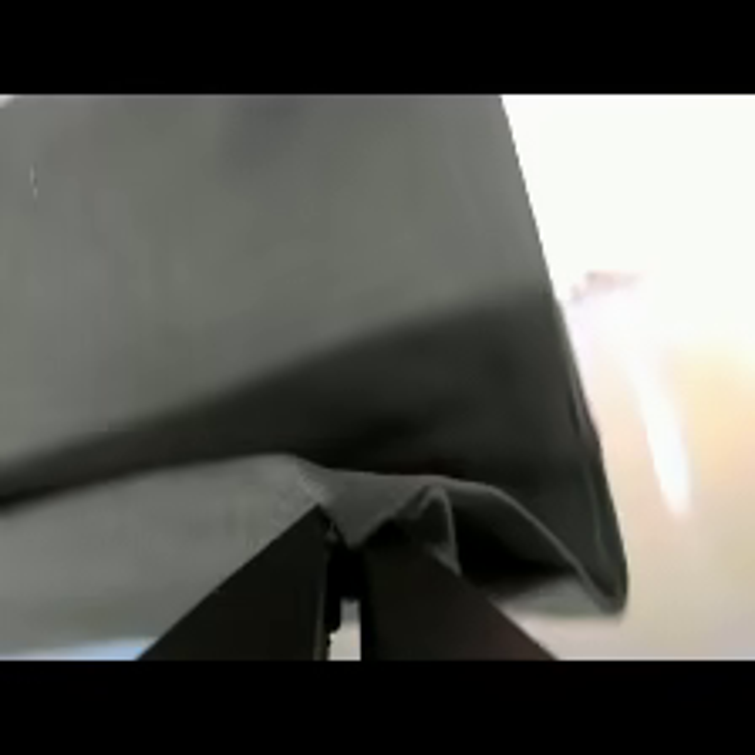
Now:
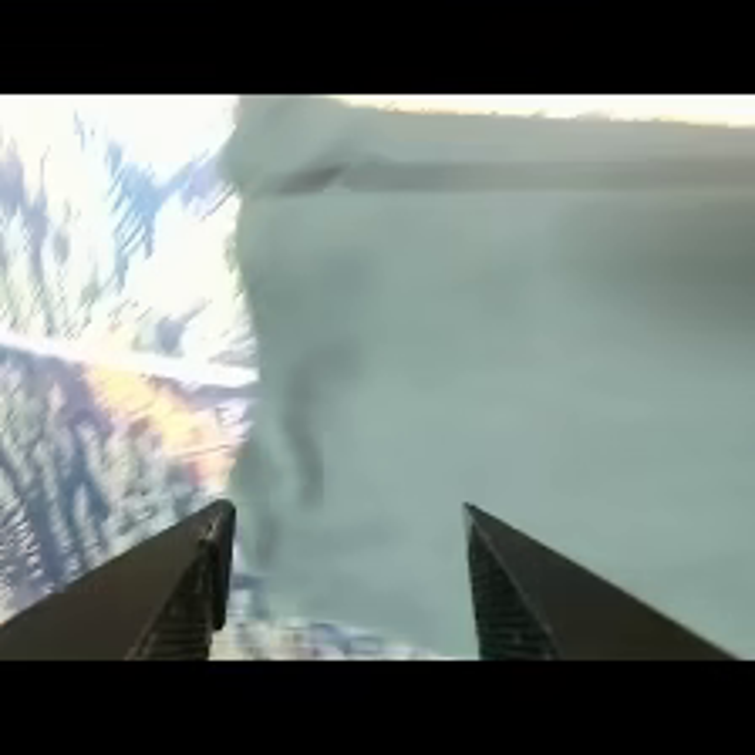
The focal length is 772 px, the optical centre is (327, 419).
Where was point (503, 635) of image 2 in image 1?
on the gripper
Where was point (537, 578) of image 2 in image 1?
on the gripper
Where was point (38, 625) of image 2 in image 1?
on the gripper
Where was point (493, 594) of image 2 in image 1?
on the gripper
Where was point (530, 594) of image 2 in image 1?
on the gripper
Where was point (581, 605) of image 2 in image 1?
on the gripper
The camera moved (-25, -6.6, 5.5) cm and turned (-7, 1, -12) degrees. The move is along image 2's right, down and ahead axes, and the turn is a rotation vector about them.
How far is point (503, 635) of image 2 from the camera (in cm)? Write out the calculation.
Match in image 1: it moves with the camera, so can't triangulate
Depth by eye ≈ 13.6 cm
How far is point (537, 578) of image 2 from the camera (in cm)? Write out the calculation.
Match in image 1: it moves with the camera, so can't triangulate
Depth by eye ≈ 12.5 cm
